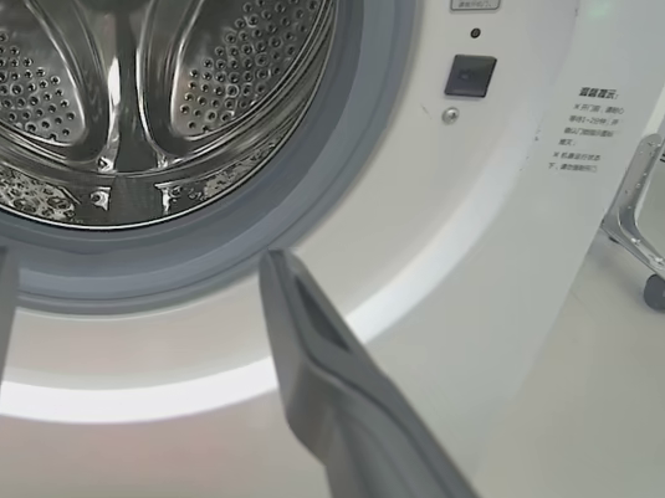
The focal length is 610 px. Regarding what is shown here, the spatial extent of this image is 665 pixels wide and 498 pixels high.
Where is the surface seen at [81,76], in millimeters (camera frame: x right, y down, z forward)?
(-271, -192, 626)

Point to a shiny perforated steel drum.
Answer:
(0, 44)

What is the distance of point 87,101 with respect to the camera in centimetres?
64.4

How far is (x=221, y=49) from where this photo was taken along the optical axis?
662 mm

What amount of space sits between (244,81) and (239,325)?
15.05 inches

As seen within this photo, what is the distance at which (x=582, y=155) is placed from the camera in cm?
37.2

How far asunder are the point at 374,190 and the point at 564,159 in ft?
0.324

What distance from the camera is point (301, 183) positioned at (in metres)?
0.360

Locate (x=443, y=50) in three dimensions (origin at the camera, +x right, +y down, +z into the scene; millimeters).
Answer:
(55, -102, 333)

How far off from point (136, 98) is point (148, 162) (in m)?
0.080

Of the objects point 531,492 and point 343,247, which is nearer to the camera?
point 343,247

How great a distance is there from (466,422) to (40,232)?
0.321 m

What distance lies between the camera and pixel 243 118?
2.294ft

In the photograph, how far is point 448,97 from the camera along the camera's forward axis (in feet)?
1.142

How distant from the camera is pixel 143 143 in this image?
0.688m

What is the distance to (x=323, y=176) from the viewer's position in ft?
1.178

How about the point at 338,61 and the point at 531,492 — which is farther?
the point at 531,492

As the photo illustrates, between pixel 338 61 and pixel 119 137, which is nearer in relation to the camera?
pixel 338 61
